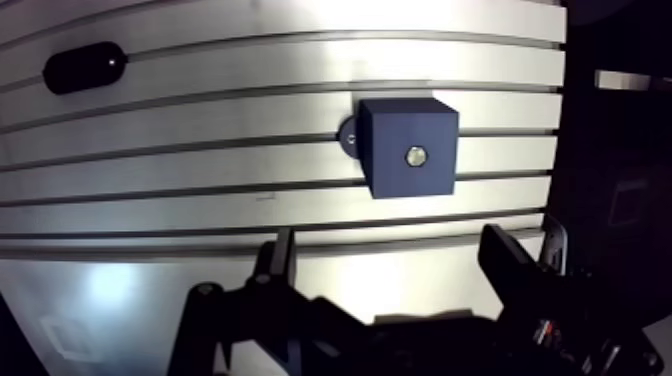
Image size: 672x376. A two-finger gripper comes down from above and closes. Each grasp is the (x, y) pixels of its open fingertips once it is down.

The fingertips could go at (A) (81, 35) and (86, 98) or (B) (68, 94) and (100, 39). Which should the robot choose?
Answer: A

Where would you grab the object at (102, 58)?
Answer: [[82, 35], [87, 98]]

